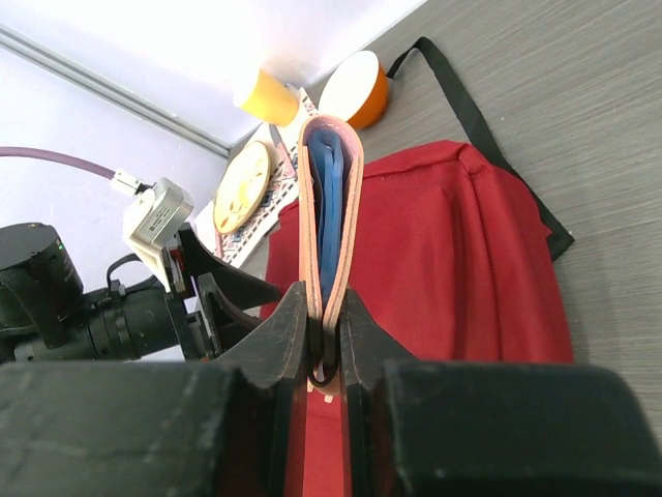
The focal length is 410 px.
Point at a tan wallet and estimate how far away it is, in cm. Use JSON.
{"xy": [323, 318], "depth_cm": 11.9}
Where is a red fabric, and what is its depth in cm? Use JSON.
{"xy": [451, 273], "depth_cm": 31.1}
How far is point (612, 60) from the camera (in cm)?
35.2
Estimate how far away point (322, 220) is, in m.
0.13
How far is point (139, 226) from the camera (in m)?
0.27
